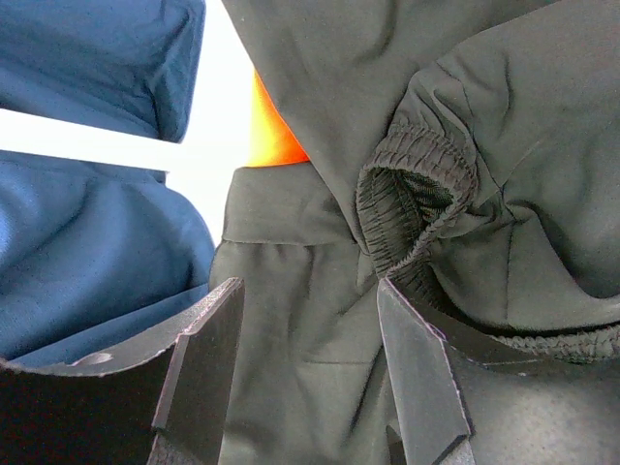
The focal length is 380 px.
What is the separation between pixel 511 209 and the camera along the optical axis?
226mm

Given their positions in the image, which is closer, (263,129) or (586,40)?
(586,40)

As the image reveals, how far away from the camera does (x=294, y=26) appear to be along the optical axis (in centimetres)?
19.6

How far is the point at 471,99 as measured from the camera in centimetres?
20.2

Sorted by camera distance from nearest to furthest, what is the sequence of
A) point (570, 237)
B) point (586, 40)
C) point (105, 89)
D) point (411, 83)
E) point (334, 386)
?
point (586, 40) → point (570, 237) → point (411, 83) → point (334, 386) → point (105, 89)

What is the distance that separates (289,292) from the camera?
0.785ft

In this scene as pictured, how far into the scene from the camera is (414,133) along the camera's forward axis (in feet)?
0.669

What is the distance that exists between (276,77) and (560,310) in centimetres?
18.4

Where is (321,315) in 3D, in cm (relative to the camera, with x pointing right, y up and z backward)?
(0.5, -5.3, -25.6)

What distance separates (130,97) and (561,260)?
0.490 m

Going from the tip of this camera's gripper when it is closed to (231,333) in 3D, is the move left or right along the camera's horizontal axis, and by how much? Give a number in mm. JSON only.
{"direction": "left", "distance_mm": 26}

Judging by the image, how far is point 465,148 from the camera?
0.659 ft

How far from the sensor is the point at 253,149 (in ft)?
0.713

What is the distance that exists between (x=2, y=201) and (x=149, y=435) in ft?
0.994

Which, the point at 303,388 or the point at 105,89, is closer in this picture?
the point at 303,388

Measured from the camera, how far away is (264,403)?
238 millimetres

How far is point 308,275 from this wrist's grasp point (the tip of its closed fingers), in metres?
0.098

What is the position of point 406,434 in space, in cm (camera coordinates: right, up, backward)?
(2.6, -5.7, -10.8)

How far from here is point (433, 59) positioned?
0.217 meters

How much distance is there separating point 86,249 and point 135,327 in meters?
0.084

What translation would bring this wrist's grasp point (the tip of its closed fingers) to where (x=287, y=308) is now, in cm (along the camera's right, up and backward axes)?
(-1.5, -2.6, -9.2)

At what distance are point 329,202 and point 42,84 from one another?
32.5cm

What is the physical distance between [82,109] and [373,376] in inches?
15.25

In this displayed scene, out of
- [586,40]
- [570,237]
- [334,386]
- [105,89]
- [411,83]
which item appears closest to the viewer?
[586,40]

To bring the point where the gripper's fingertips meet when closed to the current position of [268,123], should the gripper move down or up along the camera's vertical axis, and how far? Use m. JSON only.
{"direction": "up", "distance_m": 0.085}

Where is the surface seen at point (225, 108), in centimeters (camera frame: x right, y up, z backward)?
(-10.5, 15.2, -44.8)

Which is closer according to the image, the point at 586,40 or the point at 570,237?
the point at 586,40
